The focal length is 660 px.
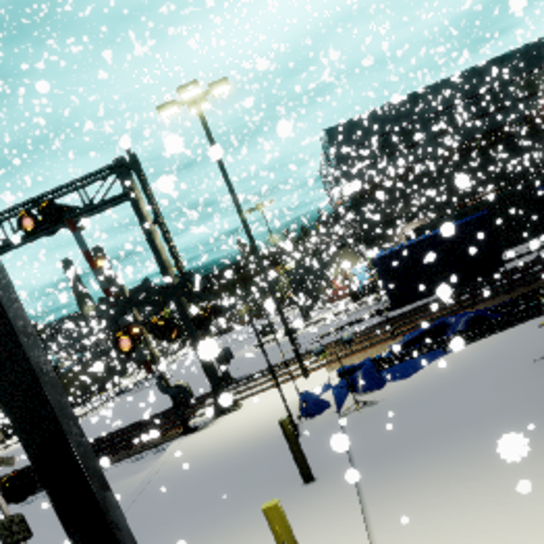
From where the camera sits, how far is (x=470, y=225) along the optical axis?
72.2 feet

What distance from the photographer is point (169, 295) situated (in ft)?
73.0

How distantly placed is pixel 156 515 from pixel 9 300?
10976 mm

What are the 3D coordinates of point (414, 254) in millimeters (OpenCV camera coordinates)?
(4667, -397, 22100)

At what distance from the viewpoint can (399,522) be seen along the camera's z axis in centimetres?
791

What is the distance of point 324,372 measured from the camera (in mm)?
22666

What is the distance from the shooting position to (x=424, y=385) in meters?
15.3

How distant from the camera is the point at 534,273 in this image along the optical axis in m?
25.7

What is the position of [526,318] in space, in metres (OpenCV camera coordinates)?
(7.04, 1.38, 18.16)

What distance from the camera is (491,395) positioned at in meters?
12.1

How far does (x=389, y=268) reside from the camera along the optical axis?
22.1m

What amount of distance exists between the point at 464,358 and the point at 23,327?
1521cm

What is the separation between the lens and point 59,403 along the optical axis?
258 cm

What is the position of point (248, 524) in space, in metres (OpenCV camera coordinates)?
(-0.38, 3.92, 9.74)

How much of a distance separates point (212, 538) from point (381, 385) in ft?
26.7
